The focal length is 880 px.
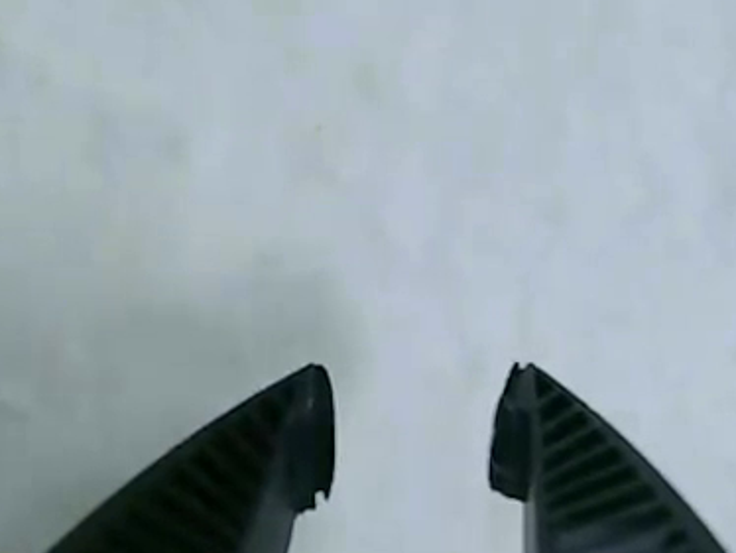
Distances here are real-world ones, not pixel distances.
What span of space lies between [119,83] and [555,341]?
0.111 m

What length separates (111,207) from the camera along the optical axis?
0.183 meters

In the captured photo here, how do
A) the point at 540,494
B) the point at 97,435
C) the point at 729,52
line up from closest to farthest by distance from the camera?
the point at 540,494, the point at 97,435, the point at 729,52

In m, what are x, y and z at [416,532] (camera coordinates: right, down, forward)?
(0.010, 0.053, 0.183)

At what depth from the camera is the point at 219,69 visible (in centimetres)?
19.8

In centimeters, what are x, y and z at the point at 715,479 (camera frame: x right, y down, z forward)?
(8.2, 4.8, 20.5)

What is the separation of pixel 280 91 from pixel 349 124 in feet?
0.056

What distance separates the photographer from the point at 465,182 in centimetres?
20.7

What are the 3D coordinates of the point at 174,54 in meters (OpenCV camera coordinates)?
(-0.042, -0.048, 0.196)

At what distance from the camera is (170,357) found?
17.9 centimetres

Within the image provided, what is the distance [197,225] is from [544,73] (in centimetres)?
9.5

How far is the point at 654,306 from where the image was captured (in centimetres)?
21.3

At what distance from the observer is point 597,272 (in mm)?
211

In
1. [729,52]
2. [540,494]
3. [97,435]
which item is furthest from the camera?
[729,52]

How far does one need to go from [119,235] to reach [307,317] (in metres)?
0.042

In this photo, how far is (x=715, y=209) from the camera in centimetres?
22.5

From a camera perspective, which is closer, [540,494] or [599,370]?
[540,494]

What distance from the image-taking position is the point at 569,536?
0.322 ft

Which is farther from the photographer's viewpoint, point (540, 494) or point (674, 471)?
point (674, 471)

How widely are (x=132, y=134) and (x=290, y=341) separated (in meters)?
0.054

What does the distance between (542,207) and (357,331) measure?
0.056 m

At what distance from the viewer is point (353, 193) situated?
19.8 centimetres
